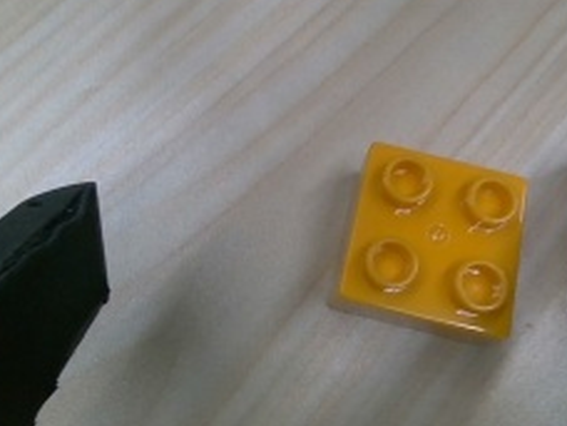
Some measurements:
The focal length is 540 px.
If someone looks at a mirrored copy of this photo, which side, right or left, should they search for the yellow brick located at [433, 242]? Left
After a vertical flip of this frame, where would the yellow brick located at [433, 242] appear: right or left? Right
